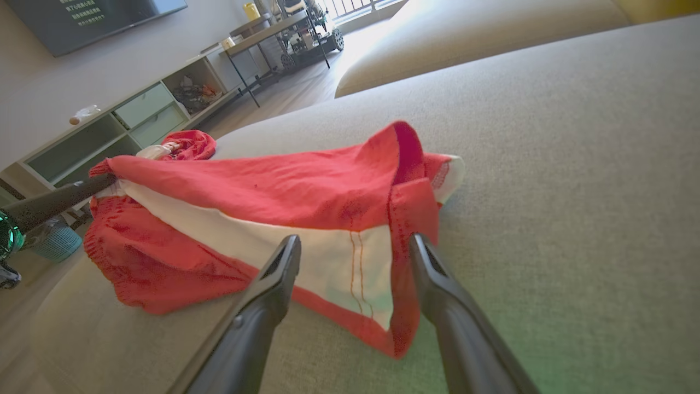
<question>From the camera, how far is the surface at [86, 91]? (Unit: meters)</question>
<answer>Approx. 1.841m</answer>
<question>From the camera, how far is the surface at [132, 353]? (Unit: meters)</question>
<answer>Approx. 0.209m</answer>
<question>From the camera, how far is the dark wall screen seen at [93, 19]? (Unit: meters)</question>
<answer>Approx. 1.806m</answer>
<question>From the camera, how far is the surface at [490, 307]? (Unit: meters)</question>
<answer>Approx. 0.121m</answer>
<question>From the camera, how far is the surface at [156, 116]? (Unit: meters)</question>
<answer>Approx. 1.944m</answer>
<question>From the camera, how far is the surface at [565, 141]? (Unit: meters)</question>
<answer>Approx. 0.164m</answer>
